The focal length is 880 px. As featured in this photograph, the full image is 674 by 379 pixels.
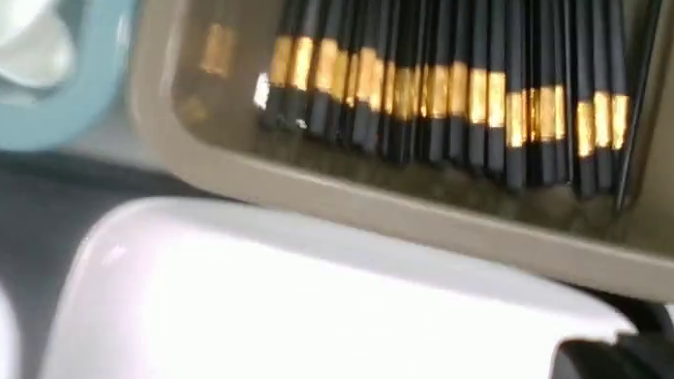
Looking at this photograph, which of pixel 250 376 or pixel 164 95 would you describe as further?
pixel 250 376

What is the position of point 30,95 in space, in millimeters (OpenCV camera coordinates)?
(-118, -36, 333)

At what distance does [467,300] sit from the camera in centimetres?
36.0

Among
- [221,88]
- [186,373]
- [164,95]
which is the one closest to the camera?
[164,95]

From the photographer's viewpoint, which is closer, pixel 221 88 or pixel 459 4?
pixel 221 88

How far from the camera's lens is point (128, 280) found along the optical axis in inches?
13.83

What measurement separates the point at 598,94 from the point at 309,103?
11.7cm

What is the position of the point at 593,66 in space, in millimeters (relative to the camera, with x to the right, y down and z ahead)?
(103, -50, 361)

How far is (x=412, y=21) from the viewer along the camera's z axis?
0.360m

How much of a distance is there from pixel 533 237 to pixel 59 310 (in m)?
0.188

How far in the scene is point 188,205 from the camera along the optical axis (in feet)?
1.137

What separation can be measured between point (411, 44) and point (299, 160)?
0.066m

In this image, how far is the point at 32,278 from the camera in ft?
1.177

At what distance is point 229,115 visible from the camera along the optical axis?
12.88 inches

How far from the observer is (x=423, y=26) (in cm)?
35.9

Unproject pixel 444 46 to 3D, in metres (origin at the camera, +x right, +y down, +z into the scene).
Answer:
(0.044, -0.058, 0.357)

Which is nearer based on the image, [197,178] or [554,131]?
[197,178]

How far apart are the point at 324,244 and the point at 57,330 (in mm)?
112

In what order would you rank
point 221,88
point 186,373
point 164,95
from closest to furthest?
point 164,95 < point 221,88 < point 186,373

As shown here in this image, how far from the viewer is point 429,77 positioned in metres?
0.357

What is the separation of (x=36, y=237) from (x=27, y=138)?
8.9 centimetres

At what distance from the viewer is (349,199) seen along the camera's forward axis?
27.9 cm

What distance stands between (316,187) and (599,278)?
0.314 feet
